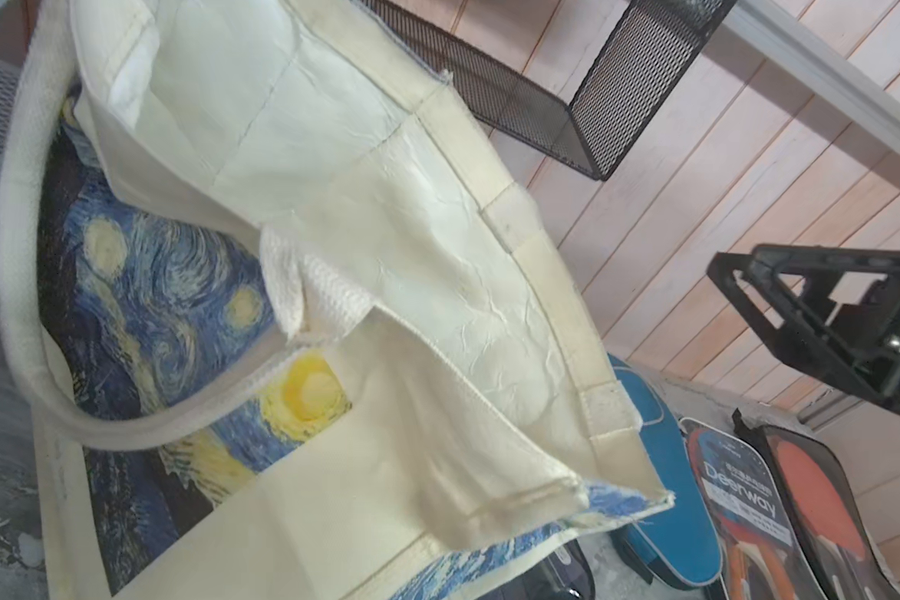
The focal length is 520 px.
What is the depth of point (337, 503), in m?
0.181
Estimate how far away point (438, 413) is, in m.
0.164
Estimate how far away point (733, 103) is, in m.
0.504
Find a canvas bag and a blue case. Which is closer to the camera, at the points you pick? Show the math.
Canvas bag: pixel (267, 123), depth ≈ 30.9 cm
Blue case: pixel (666, 545), depth ≈ 49.8 cm
Comparison: 30.9 < 49.8
Answer: canvas bag
